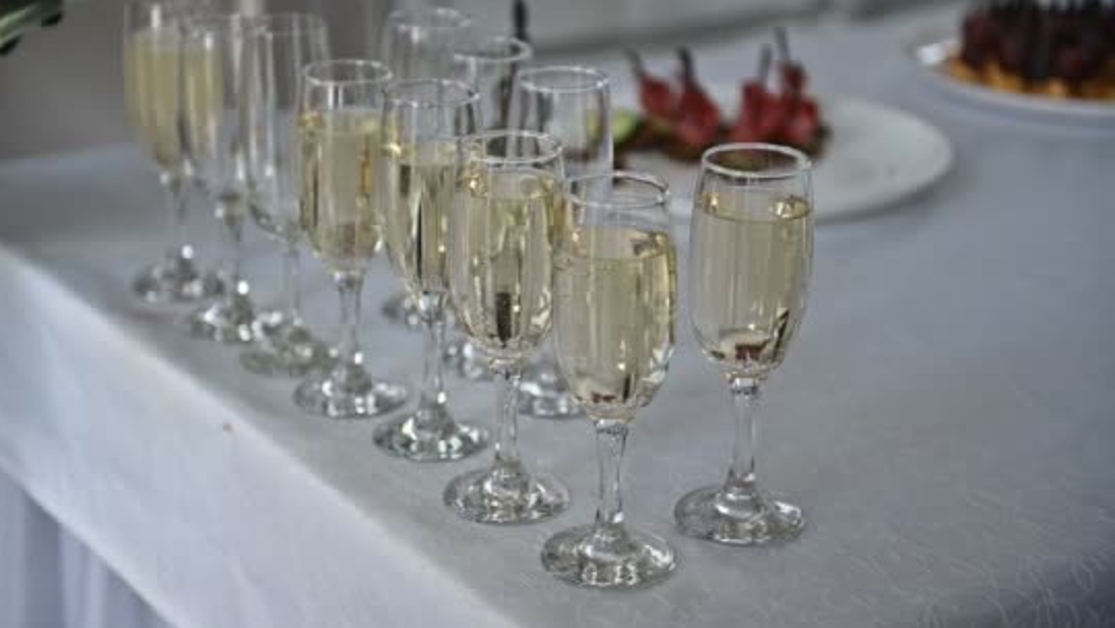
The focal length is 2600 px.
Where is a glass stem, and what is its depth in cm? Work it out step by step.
Position in the image: (432, 364)
Opposite edges: (432, 294), (432, 430)
Apparent size = 430 - 294 = 136 px
Actual size ≈ 7.4 cm
Distance from the camera = focal length * actual size / apparent size = 2600 * 7.4 / 136 = 141.5 cm
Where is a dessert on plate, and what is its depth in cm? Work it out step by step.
Position in the image: (721, 118)
Opposite edges: (614, 122), (814, 100)
Apparent size = sqrt((814 - 614)^2 + (122 - 100)^2) = 201 px
Actual size ≈ 14.1 cm
Distance from the camera = focal length * actual size / apparent size = 2600 * 14.1 / 201 = 182.4 cm
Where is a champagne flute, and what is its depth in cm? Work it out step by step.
Position in the image: (612, 354)
Opposite edges: (608, 585), (616, 172)
Apparent size = sqrt((616 - 608)^2 + (585 - 172)^2) = 413 px
Actual size ≈ 19.8 cm
Distance from the camera = focal length * actual size / apparent size = 2600 * 19.8 / 413 = 124.6 cm
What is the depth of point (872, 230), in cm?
171.6
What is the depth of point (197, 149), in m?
1.566
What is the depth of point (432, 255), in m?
1.353
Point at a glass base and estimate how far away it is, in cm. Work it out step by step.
Position in the image: (608, 556)
Opposite edges: (539, 554), (674, 560)
Apparent size = sqrt((674 - 539)^2 + (560 - 554)^2) = 135 px
Actual size ≈ 6.6 cm
Distance from the camera = focal length * actual size / apparent size = 2600 * 6.6 / 135 = 127.1 cm
